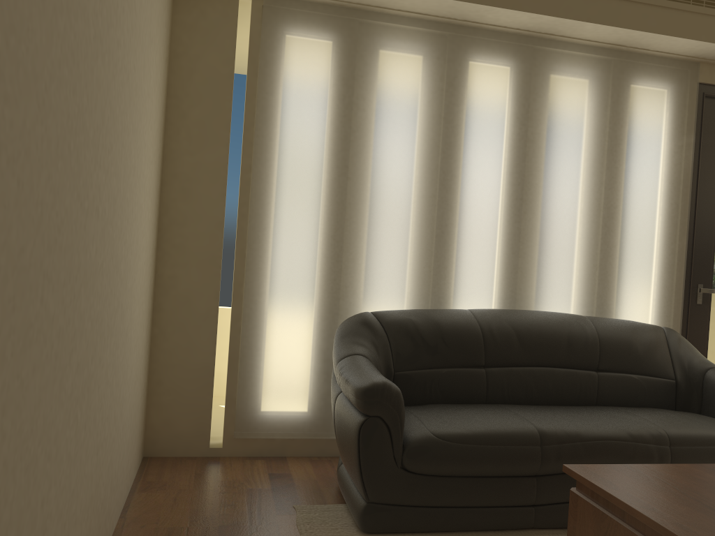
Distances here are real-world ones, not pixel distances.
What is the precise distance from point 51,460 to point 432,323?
221 cm

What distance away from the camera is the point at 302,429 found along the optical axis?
3538mm

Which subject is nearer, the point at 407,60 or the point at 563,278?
the point at 407,60

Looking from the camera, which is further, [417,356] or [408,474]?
[417,356]

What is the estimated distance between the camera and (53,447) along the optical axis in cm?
143

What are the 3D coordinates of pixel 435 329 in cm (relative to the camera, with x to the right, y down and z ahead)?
(41, 33, 330)

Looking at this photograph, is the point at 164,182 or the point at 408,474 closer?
the point at 408,474

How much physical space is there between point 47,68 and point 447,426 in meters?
2.11

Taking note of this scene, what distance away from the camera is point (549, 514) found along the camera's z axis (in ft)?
8.99

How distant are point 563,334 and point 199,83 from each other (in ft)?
8.02

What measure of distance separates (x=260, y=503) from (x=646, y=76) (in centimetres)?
344

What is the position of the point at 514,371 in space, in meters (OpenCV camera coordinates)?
(0.84, 0.56, 3.33)

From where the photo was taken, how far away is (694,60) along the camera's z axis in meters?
4.02

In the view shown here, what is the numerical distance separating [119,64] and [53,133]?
762 mm

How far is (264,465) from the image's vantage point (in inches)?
133

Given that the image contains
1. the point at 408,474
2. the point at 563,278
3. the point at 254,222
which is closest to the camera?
the point at 408,474

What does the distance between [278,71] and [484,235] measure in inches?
60.6

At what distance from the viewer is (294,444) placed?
3.55 meters

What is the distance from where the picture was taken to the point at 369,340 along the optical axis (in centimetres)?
324

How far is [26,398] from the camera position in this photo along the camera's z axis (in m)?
1.20

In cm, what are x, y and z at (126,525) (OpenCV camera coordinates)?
(-94, 105, 252)

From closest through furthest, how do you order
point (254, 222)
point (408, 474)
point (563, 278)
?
point (408, 474) < point (254, 222) < point (563, 278)

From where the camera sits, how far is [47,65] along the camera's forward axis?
3.93 feet
